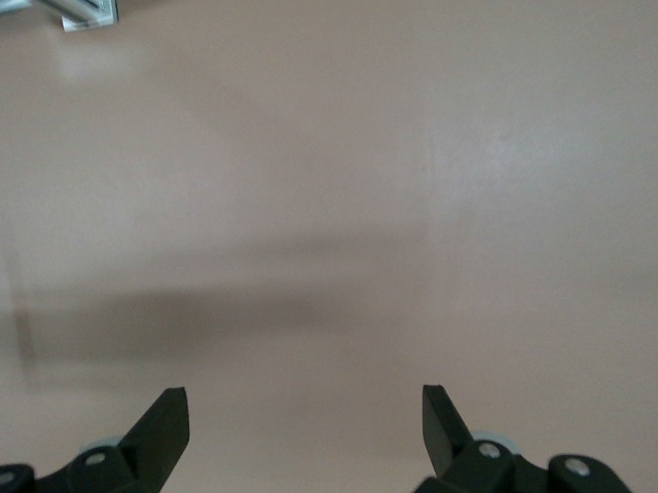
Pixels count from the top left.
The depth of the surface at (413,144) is fifty-one centimetres.
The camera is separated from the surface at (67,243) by sixty-two centimetres.
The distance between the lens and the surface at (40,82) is fifty-eight centimetres.
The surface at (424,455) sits fifty-six centimetres from the camera.
